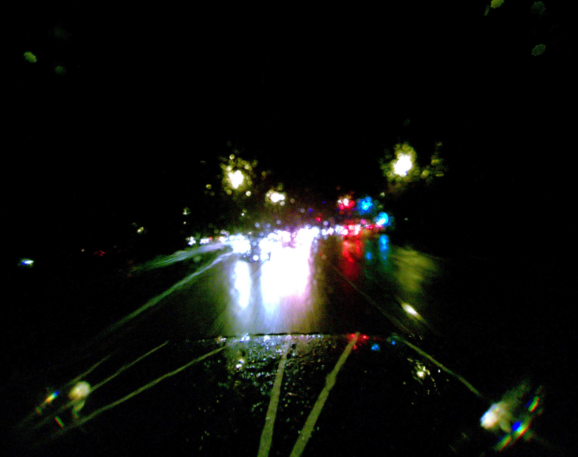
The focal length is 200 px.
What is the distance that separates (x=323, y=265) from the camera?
8798mm

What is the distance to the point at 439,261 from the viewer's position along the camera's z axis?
28.5 feet

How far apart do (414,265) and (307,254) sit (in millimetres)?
6075

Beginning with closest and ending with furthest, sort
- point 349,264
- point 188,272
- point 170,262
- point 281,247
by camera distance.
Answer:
point 170,262
point 188,272
point 349,264
point 281,247

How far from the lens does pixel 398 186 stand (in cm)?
2759

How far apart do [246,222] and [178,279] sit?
72.6 metres

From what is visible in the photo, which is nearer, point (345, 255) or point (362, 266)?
point (362, 266)

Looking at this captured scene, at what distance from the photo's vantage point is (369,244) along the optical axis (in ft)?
56.8

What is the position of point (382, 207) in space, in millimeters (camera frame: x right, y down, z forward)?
(17182, -4282, 37856)

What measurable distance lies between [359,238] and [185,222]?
4366 cm

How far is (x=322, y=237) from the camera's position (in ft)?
98.1

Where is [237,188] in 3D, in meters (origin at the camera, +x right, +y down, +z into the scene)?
(-6.90, -5.45, 26.51)

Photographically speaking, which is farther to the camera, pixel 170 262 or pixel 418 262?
pixel 418 262

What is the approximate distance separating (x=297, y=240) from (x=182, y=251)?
11018mm

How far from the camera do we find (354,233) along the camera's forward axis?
24550mm

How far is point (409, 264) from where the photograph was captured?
811 centimetres

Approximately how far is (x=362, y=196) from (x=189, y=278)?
37.4 meters

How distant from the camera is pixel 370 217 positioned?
38920mm

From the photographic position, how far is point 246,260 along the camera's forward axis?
439 inches

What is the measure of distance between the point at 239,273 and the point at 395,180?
110 ft

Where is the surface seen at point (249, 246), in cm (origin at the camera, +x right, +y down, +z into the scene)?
(-223, 87, 1111)

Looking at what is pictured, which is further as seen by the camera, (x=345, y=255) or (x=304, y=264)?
(x=345, y=255)

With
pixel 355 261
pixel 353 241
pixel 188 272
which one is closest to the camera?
pixel 188 272
